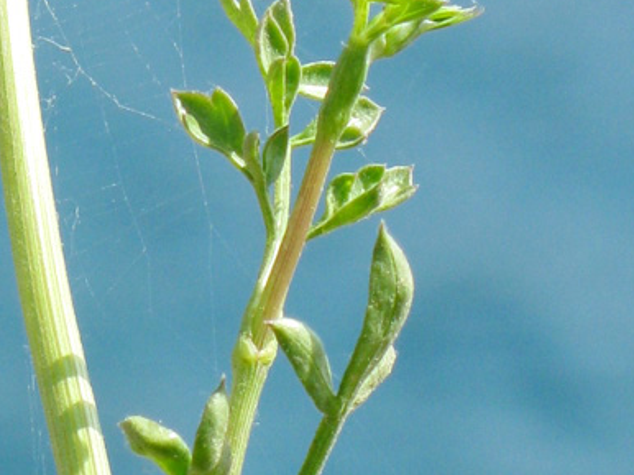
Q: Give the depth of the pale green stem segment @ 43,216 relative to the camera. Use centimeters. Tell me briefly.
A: Looks like 25.7 cm.
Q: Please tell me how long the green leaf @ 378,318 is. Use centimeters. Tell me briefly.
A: 1.5 cm.
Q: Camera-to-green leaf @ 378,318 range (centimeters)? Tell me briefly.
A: That's 23.8 cm.
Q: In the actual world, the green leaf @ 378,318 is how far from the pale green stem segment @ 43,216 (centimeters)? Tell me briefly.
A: Straight line: 3.7 cm.
